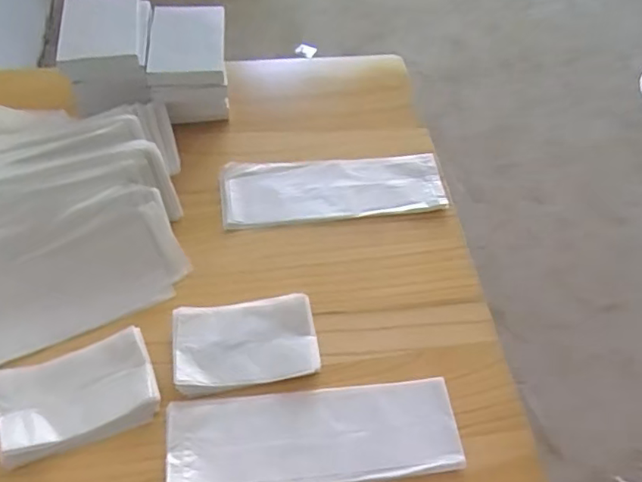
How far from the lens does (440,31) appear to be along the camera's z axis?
1604 millimetres

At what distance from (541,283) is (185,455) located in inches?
33.00

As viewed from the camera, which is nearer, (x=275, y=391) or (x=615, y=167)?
(x=275, y=391)

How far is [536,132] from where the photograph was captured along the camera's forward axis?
136.1 centimetres

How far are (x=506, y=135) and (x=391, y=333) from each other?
0.966m

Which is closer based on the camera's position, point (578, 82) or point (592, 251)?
point (592, 251)

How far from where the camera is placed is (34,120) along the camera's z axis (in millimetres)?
658

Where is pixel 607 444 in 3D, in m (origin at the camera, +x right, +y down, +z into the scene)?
(0.464, 0.329, 0.913)

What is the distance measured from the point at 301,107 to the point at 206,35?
15.3 cm

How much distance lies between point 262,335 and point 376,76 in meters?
0.418

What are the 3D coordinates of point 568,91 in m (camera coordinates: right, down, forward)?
(0.634, -0.383, 1.446)

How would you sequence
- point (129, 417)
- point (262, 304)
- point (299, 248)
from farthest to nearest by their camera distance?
point (299, 248) > point (262, 304) > point (129, 417)

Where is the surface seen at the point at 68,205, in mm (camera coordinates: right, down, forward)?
(-245, -34, 546)

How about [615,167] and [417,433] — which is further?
[615,167]

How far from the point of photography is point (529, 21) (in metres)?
1.553

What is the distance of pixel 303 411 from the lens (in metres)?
0.495

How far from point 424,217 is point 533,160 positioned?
0.819 metres

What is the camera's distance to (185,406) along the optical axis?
48.5cm

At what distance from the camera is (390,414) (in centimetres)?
49.8

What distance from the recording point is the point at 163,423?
19.14 inches

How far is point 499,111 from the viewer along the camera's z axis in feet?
4.681

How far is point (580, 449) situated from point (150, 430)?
0.733 metres

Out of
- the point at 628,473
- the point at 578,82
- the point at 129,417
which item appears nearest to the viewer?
the point at 129,417
